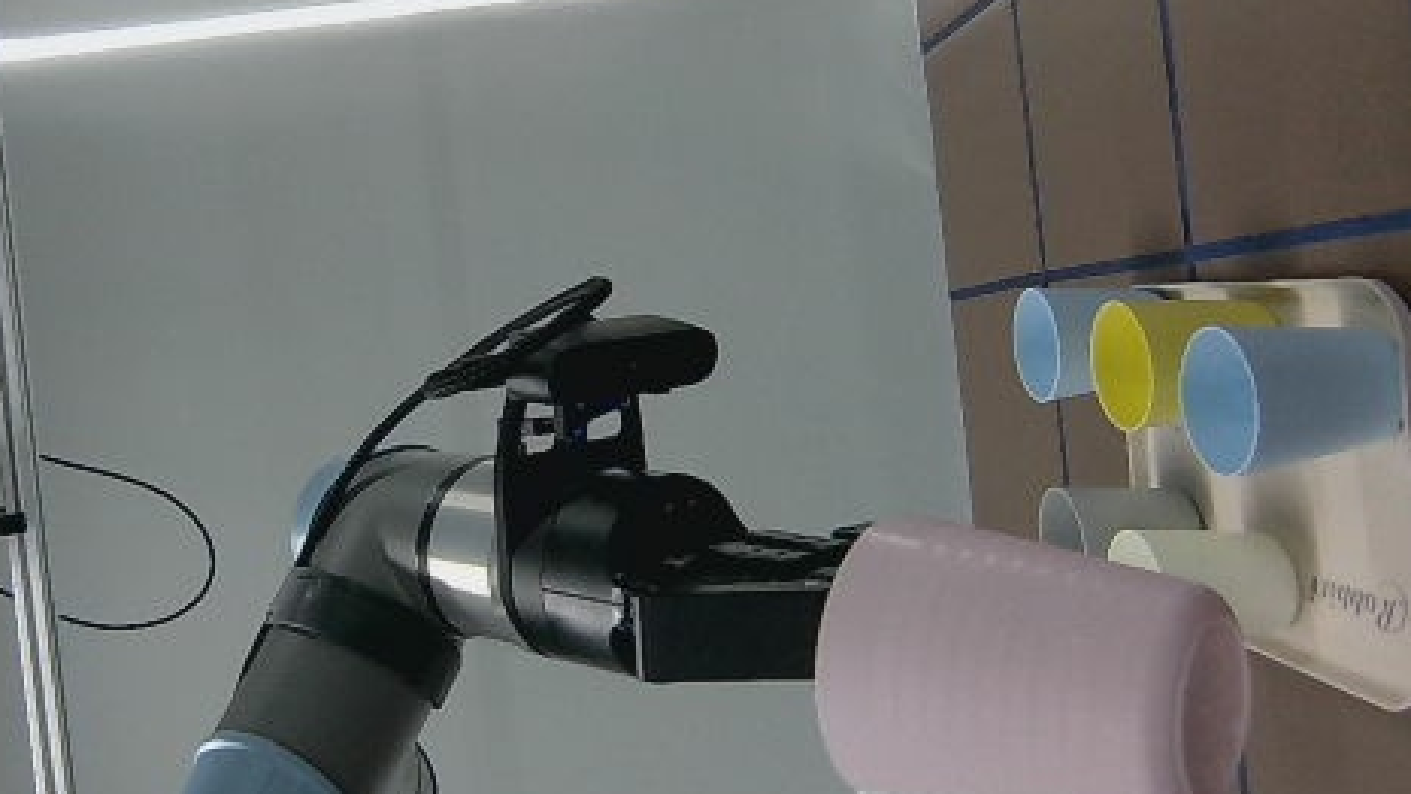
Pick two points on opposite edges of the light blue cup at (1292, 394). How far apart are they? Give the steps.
Actual size ~ 6.6 cm
Endpoints: (1292, 328), (1292, 462)
Size in pixels = 462 - 328 = 134 px
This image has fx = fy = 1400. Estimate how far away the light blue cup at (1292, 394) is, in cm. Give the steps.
Depth = focal length * actual size / size in pixels = 1400 * 6.6 / 134 = 69.0 cm
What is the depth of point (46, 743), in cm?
135.4
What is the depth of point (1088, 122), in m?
1.01
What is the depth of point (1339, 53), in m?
0.71
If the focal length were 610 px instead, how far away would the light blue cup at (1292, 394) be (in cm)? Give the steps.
Depth = focal length * actual size / size in pixels = 610 * 6.6 / 134 = 30.0 cm
